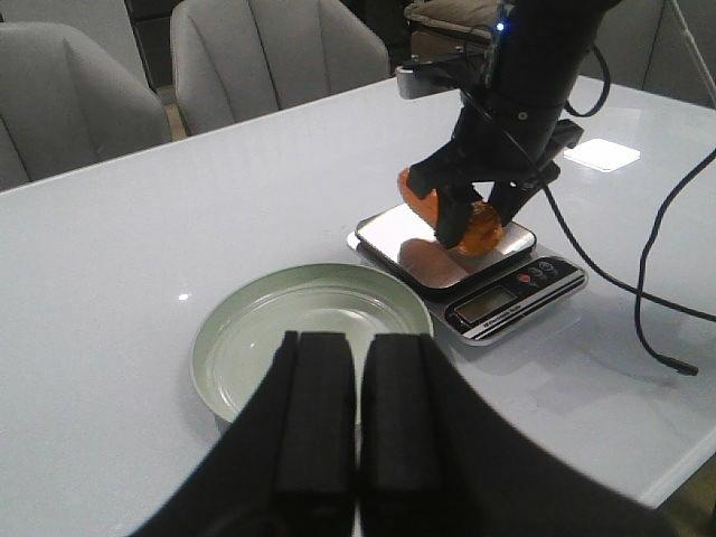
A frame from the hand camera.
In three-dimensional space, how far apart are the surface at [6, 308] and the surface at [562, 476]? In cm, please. Roughly 62.4 centimetres.
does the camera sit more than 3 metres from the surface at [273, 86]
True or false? False.
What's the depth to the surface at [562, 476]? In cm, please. Roughly 6.7 centimetres.
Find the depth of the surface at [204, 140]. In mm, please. Roughly 881 millimetres.
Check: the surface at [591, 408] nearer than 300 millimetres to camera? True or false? False.
